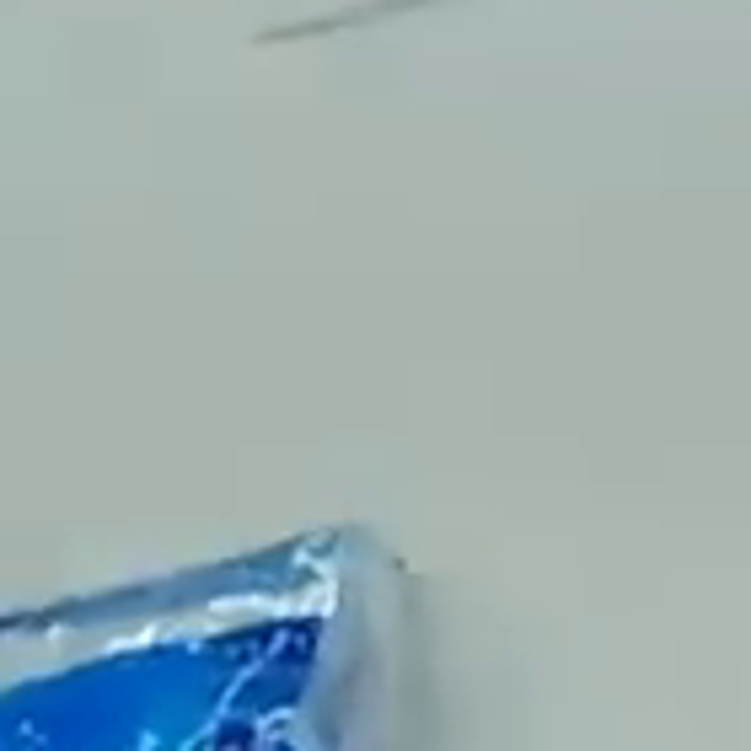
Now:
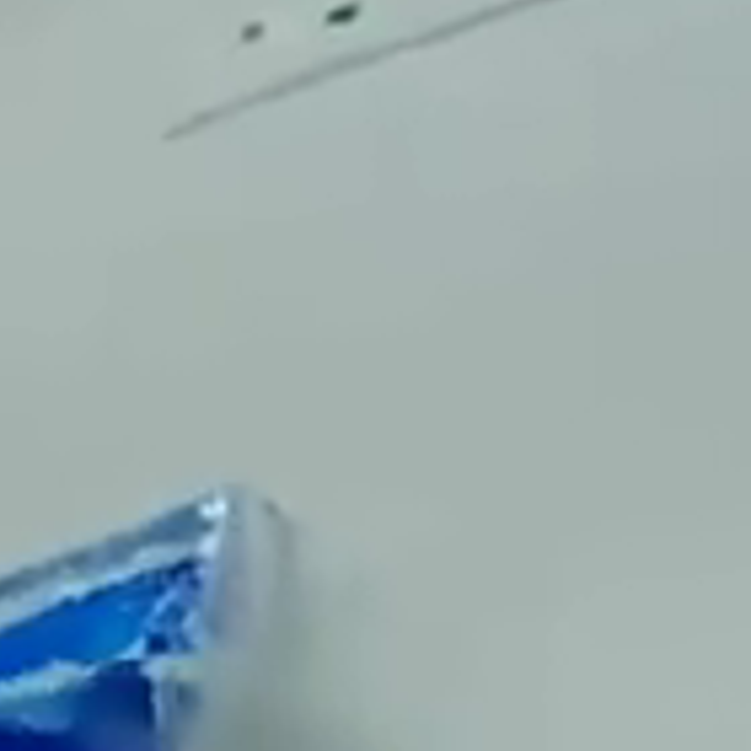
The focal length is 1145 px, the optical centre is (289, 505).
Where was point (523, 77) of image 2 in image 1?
[710, 23]
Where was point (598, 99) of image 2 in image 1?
out of view
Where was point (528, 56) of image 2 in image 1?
out of view
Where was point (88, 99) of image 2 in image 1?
out of view
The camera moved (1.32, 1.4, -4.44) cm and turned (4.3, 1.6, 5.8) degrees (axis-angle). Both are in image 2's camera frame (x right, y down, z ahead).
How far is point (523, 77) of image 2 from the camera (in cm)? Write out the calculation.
In image 1: (710, 23)
Lens distortion: too large to triangulate
Depth by eye ≈ 26.1 cm
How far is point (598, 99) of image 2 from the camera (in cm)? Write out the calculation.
In image 1: out of view, so can't triangulate
Depth by eye ≈ 24.3 cm
